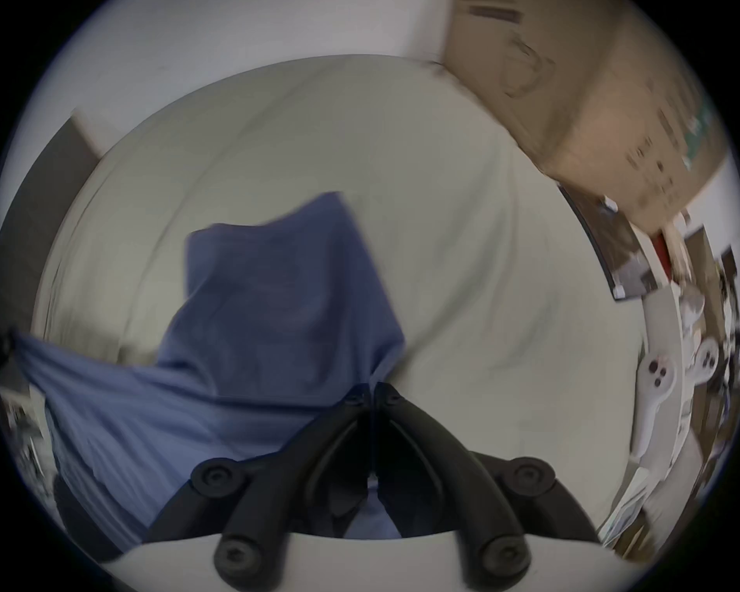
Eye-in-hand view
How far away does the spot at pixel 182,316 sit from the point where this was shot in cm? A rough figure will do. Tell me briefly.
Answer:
Roughly 11 cm.
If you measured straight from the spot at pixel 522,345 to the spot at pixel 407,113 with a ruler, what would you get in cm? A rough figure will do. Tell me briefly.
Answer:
That's roughly 27 cm.
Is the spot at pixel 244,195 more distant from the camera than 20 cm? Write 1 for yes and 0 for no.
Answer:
0
